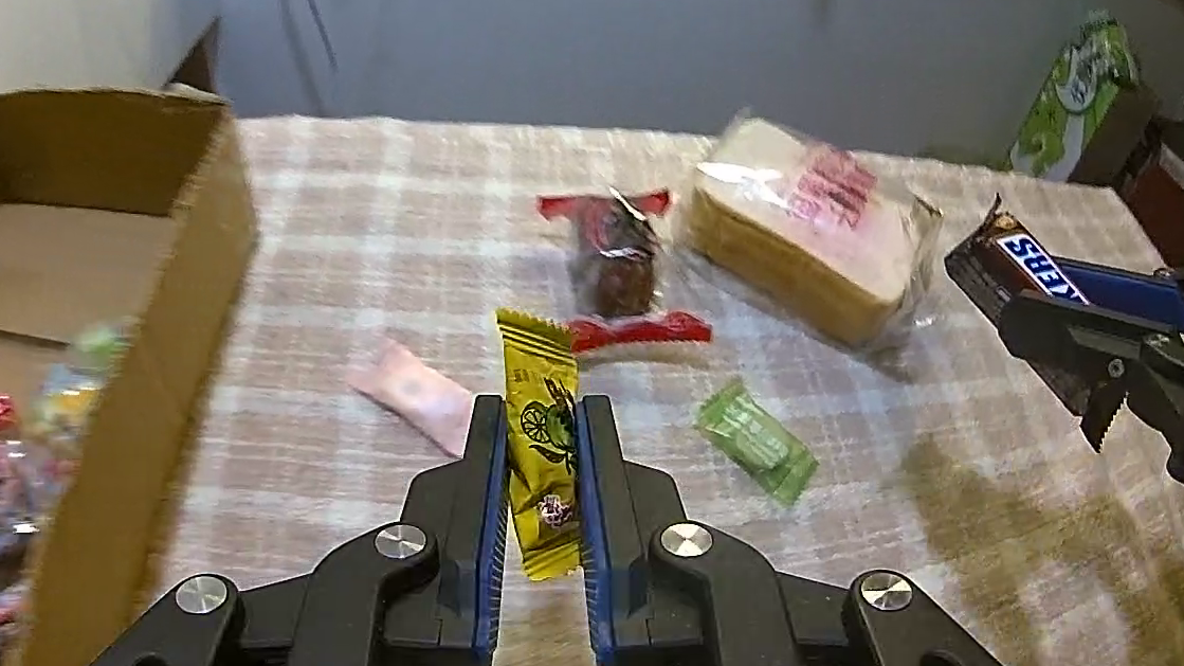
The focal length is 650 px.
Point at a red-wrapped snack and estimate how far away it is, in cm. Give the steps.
Position in the image: (616, 244)
Edges: (606, 194), (642, 342)
Span in pixels = √((642 - 606)² + (342 - 194)²) = 152 px
True span ≈ 5.8 cm
Distance = focal length · true span / span in pixels = 650 · 5.8 / 152 = 24.8 cm
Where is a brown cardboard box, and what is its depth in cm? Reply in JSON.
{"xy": [46, 215], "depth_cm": 24.2}
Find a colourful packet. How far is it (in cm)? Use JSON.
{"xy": [533, 348], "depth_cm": 11.0}
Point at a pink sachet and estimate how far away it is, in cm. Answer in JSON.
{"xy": [416, 392], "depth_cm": 21.2}
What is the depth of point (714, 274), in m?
0.271
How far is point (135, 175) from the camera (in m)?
0.239
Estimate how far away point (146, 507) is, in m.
0.157
